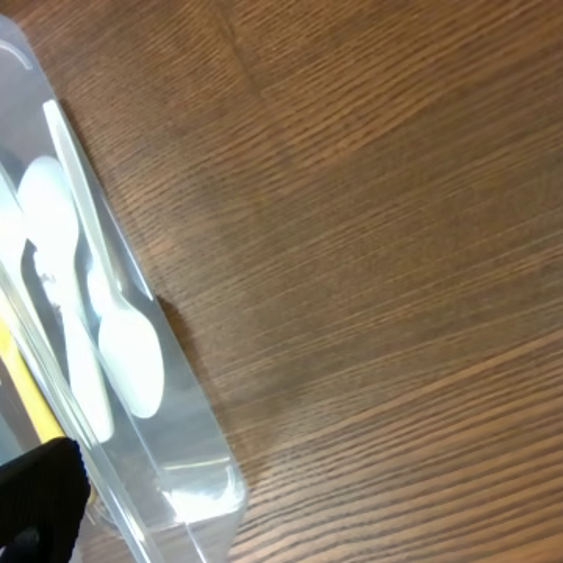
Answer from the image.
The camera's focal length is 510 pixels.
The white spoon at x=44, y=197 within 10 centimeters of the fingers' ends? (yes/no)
No.
